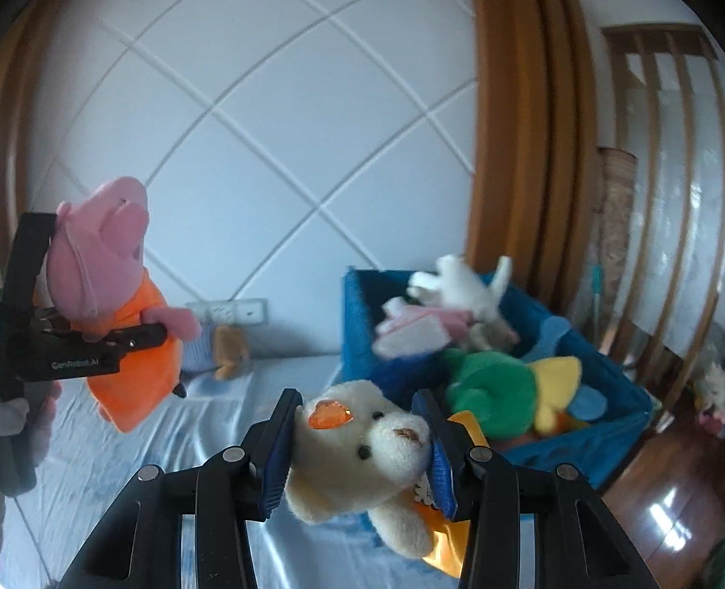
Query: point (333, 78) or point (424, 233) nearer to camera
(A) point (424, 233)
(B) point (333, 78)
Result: (B)
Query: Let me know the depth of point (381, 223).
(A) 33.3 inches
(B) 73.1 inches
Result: (A)
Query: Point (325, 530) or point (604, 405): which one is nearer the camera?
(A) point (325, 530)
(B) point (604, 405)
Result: (B)
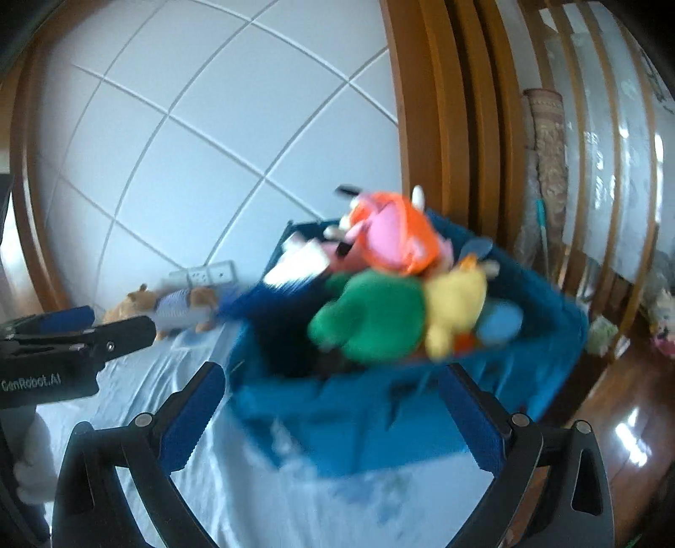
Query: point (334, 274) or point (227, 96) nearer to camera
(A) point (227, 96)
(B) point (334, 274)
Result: (B)
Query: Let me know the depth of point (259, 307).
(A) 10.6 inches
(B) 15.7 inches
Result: (A)
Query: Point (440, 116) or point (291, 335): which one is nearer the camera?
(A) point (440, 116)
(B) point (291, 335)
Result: (B)
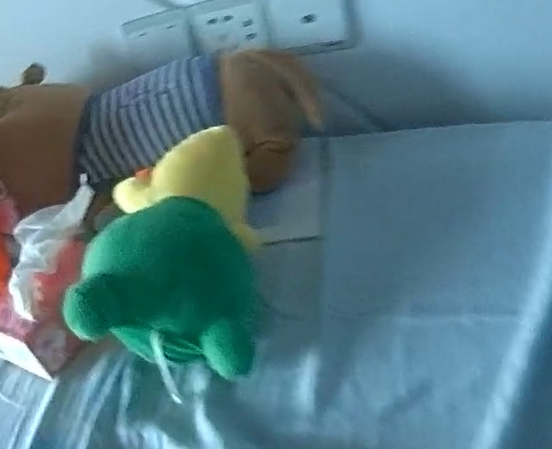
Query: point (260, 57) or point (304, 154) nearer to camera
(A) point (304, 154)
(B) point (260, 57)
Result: (B)
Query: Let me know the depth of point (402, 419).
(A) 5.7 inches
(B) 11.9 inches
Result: (B)
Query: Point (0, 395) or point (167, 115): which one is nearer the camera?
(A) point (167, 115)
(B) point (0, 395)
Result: (B)
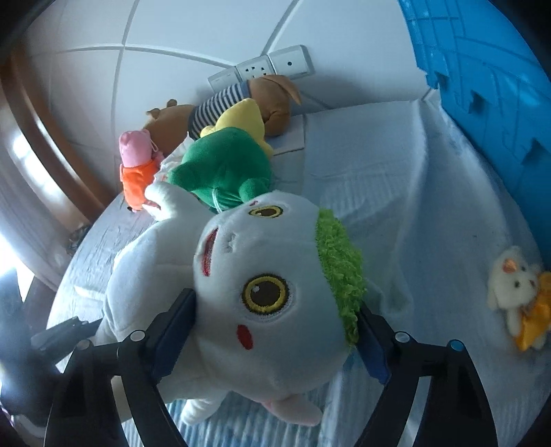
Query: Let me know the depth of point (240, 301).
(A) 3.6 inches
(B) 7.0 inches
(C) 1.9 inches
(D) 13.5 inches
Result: (A)
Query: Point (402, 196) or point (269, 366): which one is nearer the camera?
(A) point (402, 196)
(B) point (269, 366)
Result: (B)
